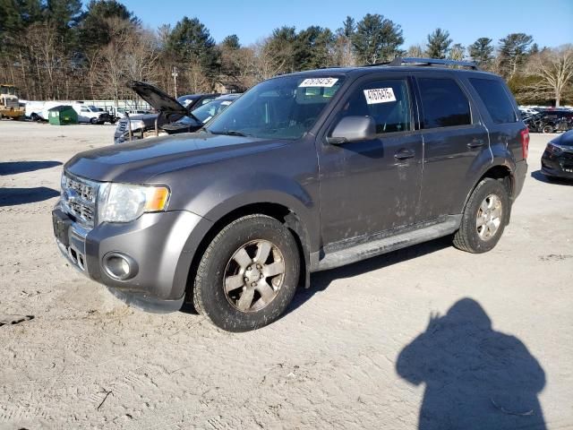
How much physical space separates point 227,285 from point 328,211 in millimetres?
987

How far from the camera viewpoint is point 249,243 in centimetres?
329

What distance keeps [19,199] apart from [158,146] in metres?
5.39

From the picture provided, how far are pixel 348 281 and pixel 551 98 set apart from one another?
63965 millimetres

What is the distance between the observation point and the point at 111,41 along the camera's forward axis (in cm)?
6203

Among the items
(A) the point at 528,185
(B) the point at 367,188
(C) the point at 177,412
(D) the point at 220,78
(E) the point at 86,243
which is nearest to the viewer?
(C) the point at 177,412

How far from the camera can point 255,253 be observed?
11.0 feet

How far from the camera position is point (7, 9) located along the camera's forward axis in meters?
58.2

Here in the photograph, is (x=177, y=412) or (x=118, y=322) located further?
(x=118, y=322)

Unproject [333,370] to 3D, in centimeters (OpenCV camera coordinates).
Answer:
(30, 99, 296)

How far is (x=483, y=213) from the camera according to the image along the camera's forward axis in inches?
200

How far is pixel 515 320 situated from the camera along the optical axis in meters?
3.61

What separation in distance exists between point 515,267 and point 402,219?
4.86ft

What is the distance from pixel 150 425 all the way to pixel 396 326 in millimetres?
1885

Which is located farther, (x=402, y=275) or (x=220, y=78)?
(x=220, y=78)

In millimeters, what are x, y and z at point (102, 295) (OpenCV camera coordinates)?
(-1579, 688, 3988)

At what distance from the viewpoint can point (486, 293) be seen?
13.5ft

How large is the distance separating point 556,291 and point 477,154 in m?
1.49

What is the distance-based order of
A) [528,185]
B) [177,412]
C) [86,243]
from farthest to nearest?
[528,185]
[86,243]
[177,412]

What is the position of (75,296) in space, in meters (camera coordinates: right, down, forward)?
(-1.80, 0.69, 3.97)

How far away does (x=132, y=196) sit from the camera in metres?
2.97

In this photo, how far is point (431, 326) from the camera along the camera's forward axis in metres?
3.51

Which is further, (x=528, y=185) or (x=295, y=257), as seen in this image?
(x=528, y=185)
